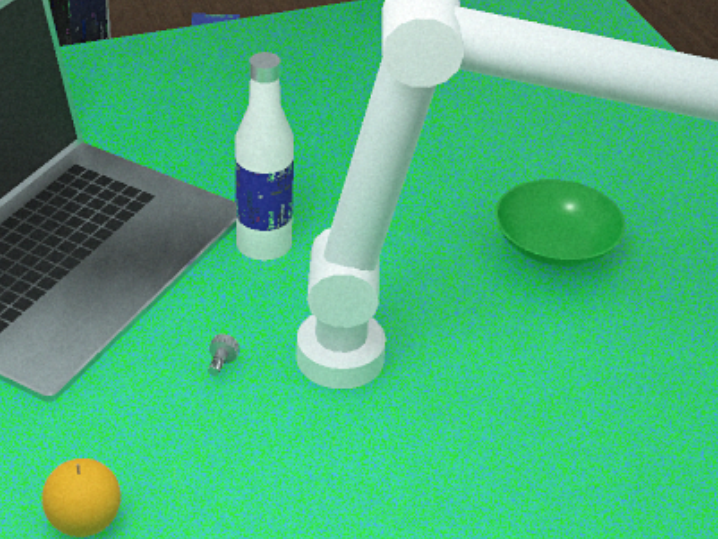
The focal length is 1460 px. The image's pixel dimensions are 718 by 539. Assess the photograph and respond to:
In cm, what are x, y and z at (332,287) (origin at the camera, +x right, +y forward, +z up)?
(-2.5, 133.6, -1.6)

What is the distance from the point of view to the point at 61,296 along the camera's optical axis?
148.0 cm

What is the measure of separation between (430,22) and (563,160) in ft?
1.956

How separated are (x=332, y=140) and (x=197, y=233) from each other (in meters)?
0.244

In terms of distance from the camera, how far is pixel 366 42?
74.81 inches

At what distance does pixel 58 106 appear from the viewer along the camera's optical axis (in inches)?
64.32

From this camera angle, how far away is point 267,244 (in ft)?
5.060

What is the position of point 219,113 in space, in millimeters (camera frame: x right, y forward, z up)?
(-169, 1761, 188)

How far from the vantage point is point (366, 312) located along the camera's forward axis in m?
1.354

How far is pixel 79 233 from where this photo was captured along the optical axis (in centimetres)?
155.6

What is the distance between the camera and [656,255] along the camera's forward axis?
159.1 cm

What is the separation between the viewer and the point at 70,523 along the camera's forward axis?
1.229 m

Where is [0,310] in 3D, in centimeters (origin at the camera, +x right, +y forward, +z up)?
(-35.9, 145.8, -4.1)

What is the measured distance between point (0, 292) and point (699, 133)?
84.7 cm

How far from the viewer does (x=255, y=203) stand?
1.507 meters

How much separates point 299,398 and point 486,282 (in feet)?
0.858
